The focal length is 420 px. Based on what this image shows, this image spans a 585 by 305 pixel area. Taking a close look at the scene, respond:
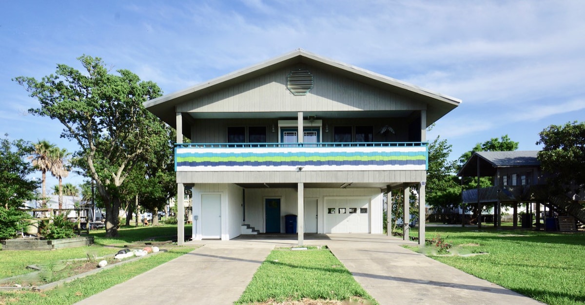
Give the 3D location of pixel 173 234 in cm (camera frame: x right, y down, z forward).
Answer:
(-723, 496, 2544)

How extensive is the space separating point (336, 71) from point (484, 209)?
43.4 m

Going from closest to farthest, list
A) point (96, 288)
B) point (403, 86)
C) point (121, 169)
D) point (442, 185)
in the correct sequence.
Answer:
1. point (96, 288)
2. point (403, 86)
3. point (121, 169)
4. point (442, 185)

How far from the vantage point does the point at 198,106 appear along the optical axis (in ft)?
57.0

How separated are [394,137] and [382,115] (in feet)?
6.09

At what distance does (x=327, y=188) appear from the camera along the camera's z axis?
22766 millimetres

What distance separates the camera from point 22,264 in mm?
12383

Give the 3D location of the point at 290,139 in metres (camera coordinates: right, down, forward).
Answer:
(-0.08, -0.64, 19.92)

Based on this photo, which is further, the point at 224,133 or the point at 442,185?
the point at 442,185

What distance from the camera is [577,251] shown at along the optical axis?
14602 mm

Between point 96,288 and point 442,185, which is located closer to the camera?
point 96,288

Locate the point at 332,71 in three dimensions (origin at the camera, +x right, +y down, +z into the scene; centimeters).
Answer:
(165, -336, 1738)

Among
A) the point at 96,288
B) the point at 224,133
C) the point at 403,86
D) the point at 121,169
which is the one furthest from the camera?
the point at 121,169

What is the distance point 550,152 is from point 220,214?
2077 centimetres

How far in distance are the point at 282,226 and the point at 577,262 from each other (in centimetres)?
1382

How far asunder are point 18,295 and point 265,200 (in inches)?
606

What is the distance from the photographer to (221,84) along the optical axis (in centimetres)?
1702

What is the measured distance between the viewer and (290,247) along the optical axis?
1577cm

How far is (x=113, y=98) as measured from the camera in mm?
21688

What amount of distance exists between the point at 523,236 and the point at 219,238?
15871 mm

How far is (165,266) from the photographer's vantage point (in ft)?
37.5

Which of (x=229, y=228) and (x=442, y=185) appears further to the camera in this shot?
(x=442, y=185)

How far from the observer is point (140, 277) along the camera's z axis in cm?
970
